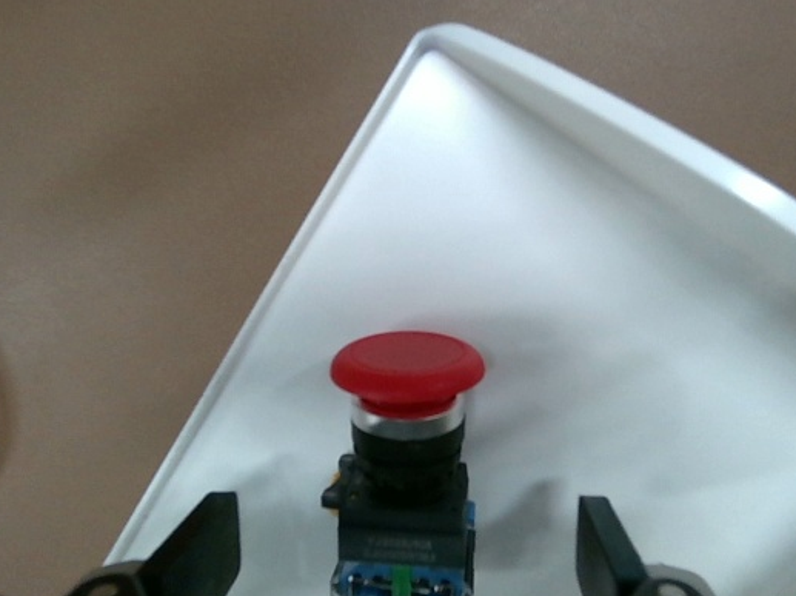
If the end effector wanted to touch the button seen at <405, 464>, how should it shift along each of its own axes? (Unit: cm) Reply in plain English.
Approximately 0.1 cm to the left, 1.9 cm up and 1.3 cm back.
